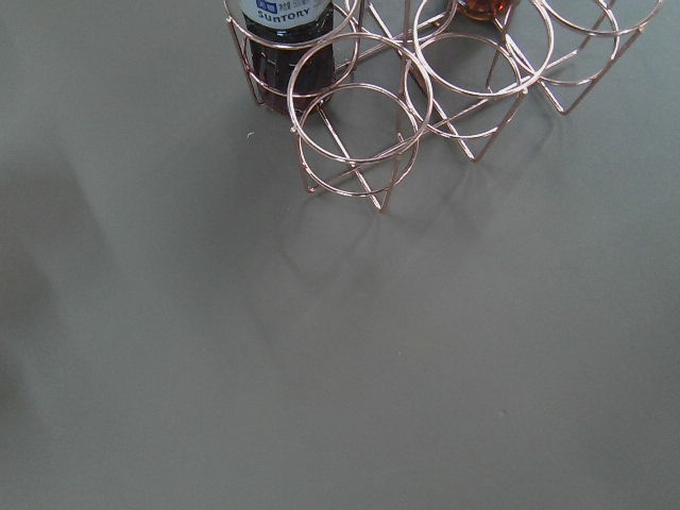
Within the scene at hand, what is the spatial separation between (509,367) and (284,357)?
173 mm

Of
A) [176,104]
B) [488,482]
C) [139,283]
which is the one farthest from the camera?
[176,104]

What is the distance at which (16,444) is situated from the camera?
36.8cm

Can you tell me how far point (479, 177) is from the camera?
41.2 cm

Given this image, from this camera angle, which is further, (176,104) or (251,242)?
(176,104)

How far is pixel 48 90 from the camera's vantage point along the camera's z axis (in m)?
0.430

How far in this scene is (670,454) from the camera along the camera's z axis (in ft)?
1.201

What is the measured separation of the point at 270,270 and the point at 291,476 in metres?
0.155

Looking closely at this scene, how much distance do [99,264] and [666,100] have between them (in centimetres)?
49.8

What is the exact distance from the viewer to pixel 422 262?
1.302 ft

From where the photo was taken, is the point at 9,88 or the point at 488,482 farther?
the point at 9,88

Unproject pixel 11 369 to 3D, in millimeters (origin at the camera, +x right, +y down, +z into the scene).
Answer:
(-254, 86, 380)

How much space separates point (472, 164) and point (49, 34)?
0.393 metres

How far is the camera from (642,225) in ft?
1.320

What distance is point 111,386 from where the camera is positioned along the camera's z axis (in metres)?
0.377

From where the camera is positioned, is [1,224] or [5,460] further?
[1,224]

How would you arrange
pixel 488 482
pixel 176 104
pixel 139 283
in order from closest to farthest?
pixel 488 482, pixel 139 283, pixel 176 104

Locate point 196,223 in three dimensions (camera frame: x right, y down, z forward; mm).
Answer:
(-118, -28, 405)

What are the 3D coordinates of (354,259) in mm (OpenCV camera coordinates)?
(11, 2, 398)

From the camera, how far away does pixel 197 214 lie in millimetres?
406

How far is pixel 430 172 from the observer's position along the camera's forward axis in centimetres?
41.3

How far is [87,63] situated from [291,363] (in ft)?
1.048

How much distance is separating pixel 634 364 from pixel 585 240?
4.04 inches
